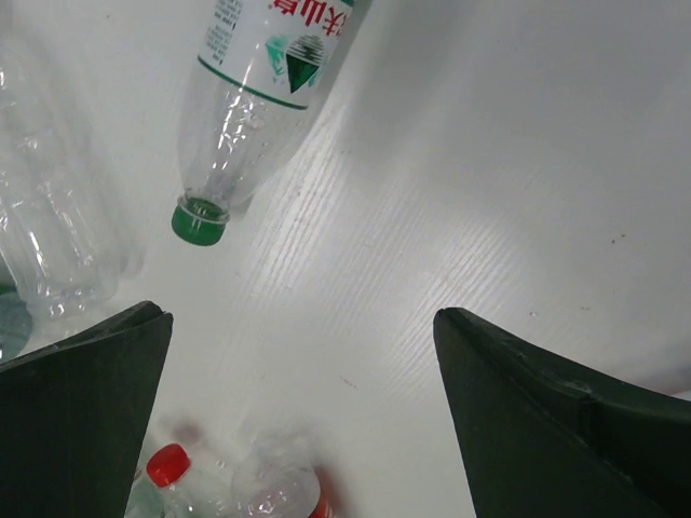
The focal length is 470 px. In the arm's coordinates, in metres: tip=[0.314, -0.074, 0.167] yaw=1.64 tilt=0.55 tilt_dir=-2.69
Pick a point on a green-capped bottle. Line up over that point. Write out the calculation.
Green-capped bottle: pixel (254, 120)
Where the gripper would land: (359, 197)
Gap right in the image ≈ -0.047 m
Gap up in the image ≈ 0.050 m
Image right, in the arm's axes = (cos(yaw), sin(yaw)) = (cos(1.64), sin(1.64)) = (-0.069, 0.998)
Image up, in the arm's axes = (-sin(yaw), cos(yaw)) = (-0.998, -0.069)
Move = gap right * image right + gap up * image up = -0.047 * (-0.069, 0.998) + 0.050 * (-0.998, -0.069) = (-0.047, -0.050) m
Target = tip + move = (0.314, -0.074) + (-0.047, -0.050) = (0.267, -0.124) m
Length of the move = sqrt((-0.047)^2 + (-0.050)^2) = 0.069 m
Already lined up (within 0.02 m)? 0.069 >= 0.02, so no
